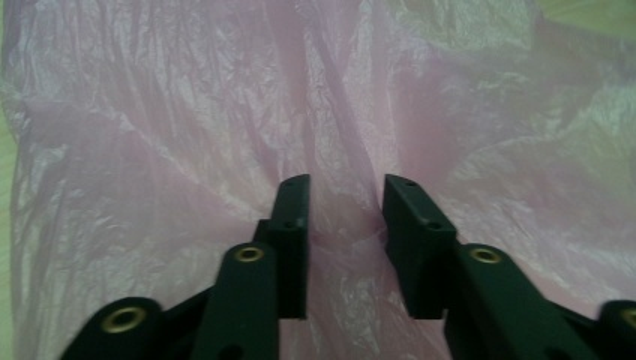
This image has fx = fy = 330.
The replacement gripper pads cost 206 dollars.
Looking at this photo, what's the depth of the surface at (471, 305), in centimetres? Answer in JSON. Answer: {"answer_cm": 6}
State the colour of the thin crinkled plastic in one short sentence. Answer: The crinkled plastic is pale pink.
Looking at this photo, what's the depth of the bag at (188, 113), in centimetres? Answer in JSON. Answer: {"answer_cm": 14}
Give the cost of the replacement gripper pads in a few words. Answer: 206 dollars
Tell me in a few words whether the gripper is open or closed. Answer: It is open
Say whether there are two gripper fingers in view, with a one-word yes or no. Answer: Yes
